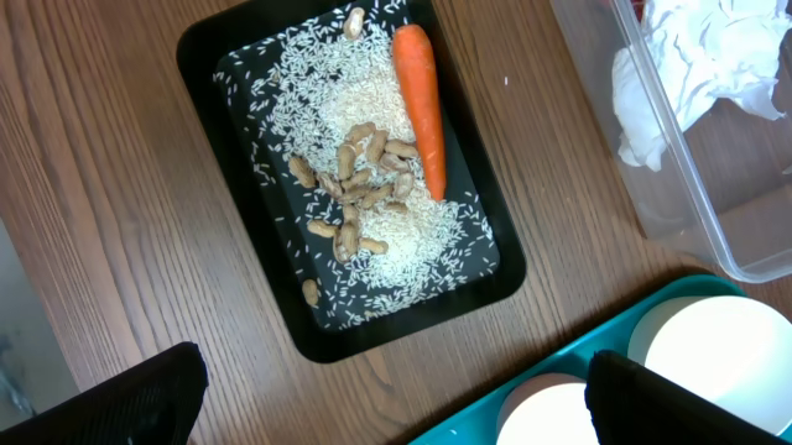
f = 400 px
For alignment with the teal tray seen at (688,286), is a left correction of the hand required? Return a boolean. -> false
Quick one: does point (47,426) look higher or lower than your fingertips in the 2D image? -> lower
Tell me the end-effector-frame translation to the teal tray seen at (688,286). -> 0.247 m to the right, then 0.124 m down, then 0.209 m forward
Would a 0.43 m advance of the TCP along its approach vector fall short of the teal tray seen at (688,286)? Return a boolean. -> false
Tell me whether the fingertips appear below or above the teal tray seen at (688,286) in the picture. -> below
